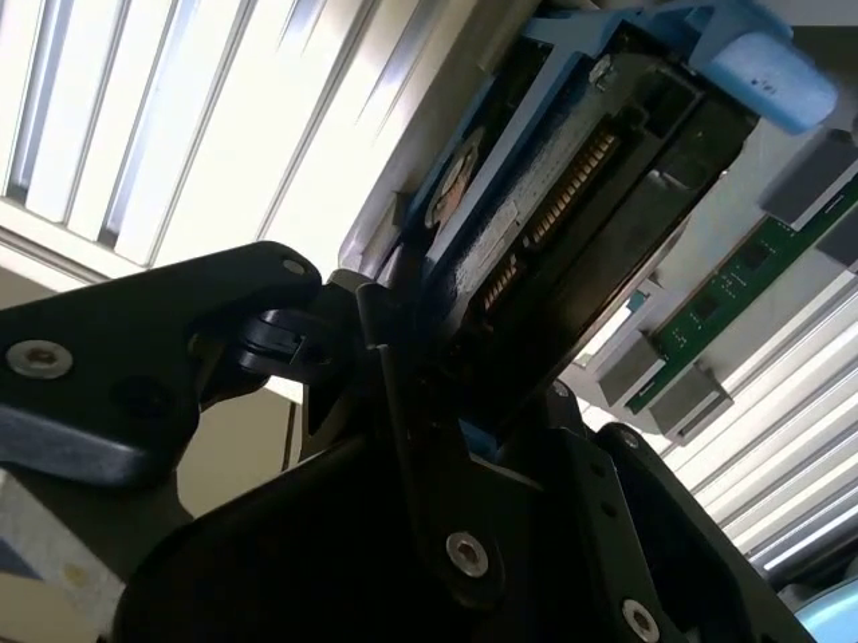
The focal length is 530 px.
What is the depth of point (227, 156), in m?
0.233
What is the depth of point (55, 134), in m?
0.231
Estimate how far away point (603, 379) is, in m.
0.272
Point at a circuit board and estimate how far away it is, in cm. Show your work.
Pixel: (772, 247)
Edges: (718, 267), (752, 301)
Size in the image = sqrt((752 - 718)^2 + (301 - 267)^2) = 48 px
Real size: about 2.2 cm
Depth = focal length * real size / size in the image = 530 * 2.2 / 48 = 24.3 cm
